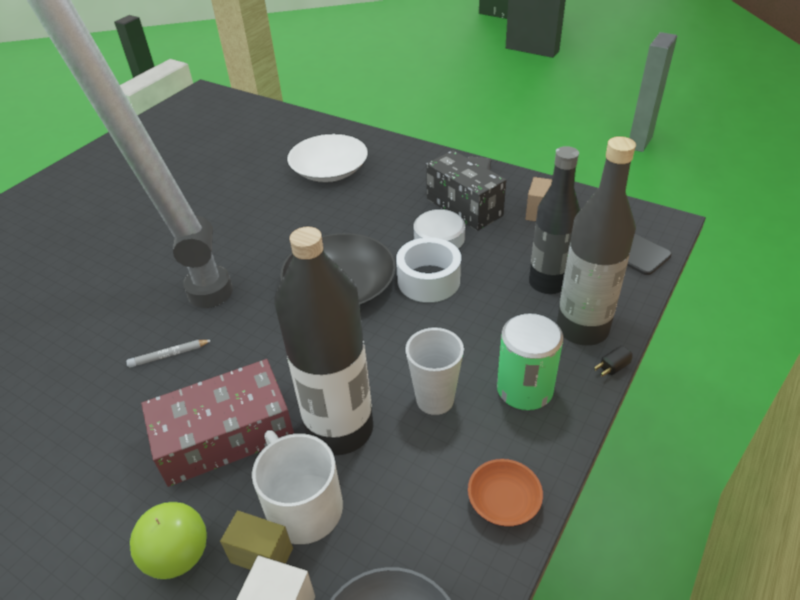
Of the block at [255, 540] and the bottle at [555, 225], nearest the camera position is the block.
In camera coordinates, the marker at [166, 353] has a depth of 95 cm.
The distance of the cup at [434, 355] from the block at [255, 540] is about 31 cm.
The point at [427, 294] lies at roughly 100 cm from the camera.
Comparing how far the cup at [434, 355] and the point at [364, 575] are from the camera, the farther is the cup at [434, 355].
